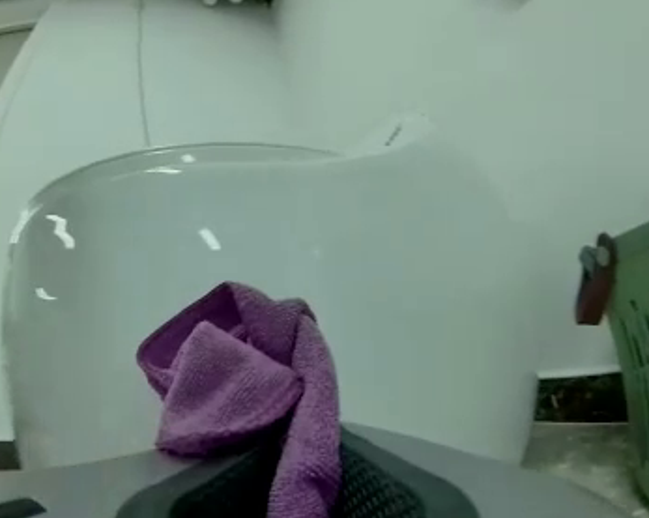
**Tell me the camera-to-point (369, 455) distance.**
2.9 inches.

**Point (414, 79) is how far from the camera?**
30.4 inches.

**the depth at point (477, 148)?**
24.7 inches.

